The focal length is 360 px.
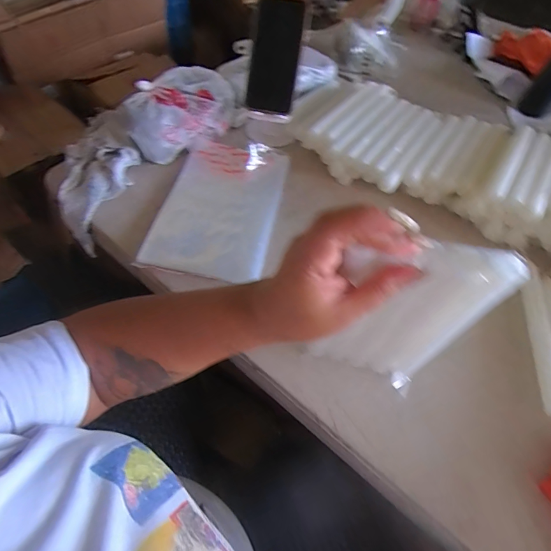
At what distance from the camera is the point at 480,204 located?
0.497 metres

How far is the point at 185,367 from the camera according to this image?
30.5cm

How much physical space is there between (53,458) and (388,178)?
1.607 ft

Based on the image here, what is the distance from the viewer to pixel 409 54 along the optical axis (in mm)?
825

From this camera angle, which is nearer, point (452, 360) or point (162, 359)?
point (162, 359)

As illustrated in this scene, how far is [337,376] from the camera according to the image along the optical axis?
0.387m

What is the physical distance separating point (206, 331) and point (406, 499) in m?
0.251

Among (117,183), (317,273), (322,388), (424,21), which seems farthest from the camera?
(424,21)

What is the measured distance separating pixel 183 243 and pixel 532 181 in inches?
18.93

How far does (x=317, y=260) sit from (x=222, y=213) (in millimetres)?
321

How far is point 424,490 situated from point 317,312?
243 mm

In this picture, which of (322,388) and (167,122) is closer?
(322,388)

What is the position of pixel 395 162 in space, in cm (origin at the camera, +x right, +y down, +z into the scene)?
(17.7, -16.8, 53.5)

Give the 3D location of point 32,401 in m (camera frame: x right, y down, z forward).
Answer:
(-0.175, 0.091, 0.261)

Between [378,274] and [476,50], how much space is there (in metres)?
0.977

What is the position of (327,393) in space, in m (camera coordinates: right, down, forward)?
(0.055, 0.125, 0.382)

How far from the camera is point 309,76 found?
0.695 metres

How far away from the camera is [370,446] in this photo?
1.197 feet

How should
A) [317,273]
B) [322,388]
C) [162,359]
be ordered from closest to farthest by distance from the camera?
1. [317,273]
2. [162,359]
3. [322,388]

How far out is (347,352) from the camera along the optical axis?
1.243 feet

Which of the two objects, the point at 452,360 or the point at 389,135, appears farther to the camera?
the point at 389,135

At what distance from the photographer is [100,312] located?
0.333 m

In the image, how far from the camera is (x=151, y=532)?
22.1 centimetres
